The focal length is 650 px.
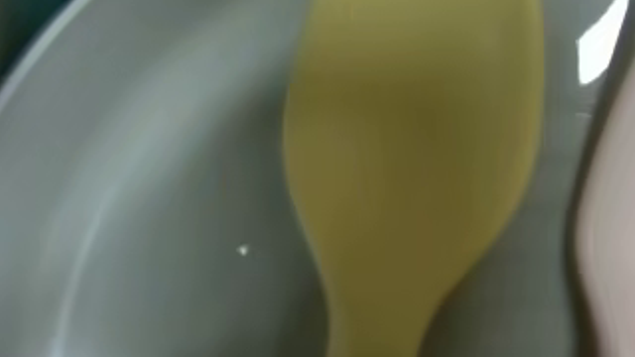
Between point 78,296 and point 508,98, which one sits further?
point 78,296

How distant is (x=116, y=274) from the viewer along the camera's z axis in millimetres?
104

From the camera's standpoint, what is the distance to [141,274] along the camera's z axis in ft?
0.339

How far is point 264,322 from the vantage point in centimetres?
10.2

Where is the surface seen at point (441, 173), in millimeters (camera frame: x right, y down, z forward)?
(16, -1, 83)

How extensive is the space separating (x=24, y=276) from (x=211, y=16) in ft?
0.164

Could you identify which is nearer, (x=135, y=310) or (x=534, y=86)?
(x=534, y=86)

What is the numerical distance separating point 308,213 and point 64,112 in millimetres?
37

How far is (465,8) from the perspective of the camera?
0.266 feet

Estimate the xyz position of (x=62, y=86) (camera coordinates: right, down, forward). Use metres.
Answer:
(-0.035, -0.013, 0.090)

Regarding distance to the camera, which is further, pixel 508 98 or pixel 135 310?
pixel 135 310

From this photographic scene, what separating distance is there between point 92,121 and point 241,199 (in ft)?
0.080

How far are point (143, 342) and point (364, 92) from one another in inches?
2.16

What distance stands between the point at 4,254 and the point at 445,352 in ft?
0.224

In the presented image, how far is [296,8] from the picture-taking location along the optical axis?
0.090 metres

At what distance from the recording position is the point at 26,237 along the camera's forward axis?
0.099m

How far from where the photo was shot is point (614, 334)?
3.39 inches

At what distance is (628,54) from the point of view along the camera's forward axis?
0.086 metres

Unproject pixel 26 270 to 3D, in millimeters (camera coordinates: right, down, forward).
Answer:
(-45, 14, 101)

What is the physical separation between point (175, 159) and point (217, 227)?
1.2cm

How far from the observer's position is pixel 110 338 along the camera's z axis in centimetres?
10.5
